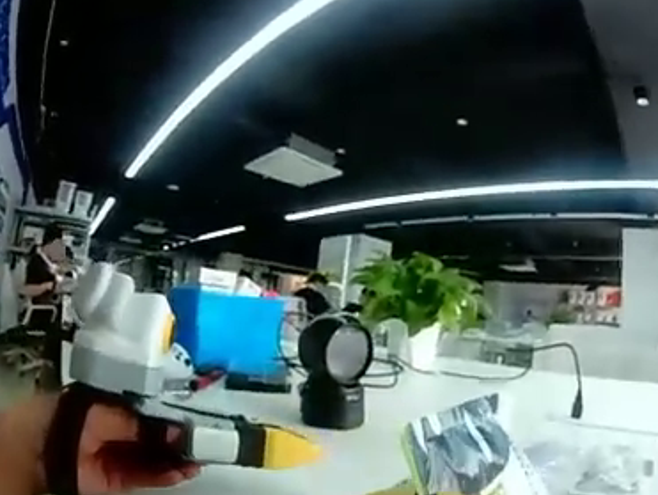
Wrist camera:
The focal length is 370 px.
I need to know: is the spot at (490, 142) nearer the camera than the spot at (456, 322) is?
Nope.
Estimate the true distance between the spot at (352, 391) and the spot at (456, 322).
Approx. 58 cm.
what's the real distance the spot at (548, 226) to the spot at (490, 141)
Approx. 190 cm.
